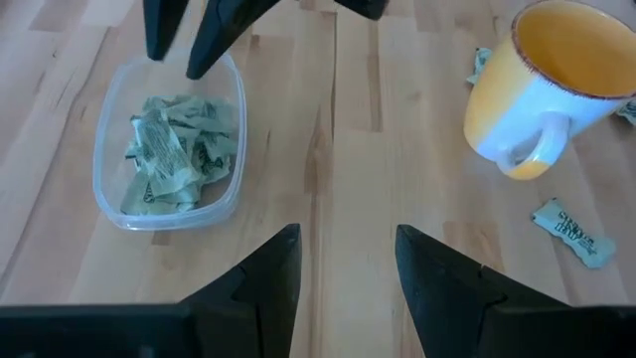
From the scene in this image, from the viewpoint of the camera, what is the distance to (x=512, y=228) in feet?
0.833

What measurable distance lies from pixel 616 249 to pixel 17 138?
0.492 metres

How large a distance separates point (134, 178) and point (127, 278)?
0.233 ft

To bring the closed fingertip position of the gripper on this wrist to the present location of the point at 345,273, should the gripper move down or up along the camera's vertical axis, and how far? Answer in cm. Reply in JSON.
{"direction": "down", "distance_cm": 4.7}

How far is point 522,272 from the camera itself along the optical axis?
0.786ft

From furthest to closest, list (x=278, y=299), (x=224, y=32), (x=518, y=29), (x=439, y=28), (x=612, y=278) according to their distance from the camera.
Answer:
(x=439, y=28) > (x=612, y=278) > (x=518, y=29) > (x=224, y=32) > (x=278, y=299)

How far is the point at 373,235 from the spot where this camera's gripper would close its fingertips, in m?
0.141

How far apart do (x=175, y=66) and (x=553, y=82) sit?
30.4 cm

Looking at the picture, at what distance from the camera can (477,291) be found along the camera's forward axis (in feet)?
0.204

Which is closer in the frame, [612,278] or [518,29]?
[518,29]

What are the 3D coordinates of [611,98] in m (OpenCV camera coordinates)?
(0.165, -0.047, 0.181)

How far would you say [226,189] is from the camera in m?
0.253

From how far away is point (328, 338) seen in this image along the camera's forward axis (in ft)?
0.702

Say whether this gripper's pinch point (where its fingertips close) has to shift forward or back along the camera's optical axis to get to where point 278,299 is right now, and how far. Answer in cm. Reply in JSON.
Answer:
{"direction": "back", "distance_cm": 3.8}

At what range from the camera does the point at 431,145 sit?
283 mm

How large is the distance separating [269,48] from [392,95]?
13.1 centimetres

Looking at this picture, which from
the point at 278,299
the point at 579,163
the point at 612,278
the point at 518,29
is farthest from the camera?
the point at 579,163

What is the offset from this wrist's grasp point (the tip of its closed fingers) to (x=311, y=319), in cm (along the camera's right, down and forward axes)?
(-1.6, 7.4, 10.9)

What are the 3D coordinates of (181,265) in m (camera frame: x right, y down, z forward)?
(-0.099, 0.059, 0.228)

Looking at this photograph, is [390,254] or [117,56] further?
[117,56]

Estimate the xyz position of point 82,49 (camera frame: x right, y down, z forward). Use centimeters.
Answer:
(-23.0, -12.9, 30.8)

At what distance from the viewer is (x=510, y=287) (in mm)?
64

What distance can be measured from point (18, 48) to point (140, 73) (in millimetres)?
120

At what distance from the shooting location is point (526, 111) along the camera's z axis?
0.676 feet

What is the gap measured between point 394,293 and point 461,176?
0.116m

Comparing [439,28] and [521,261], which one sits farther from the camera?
[439,28]

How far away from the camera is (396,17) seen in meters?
0.352
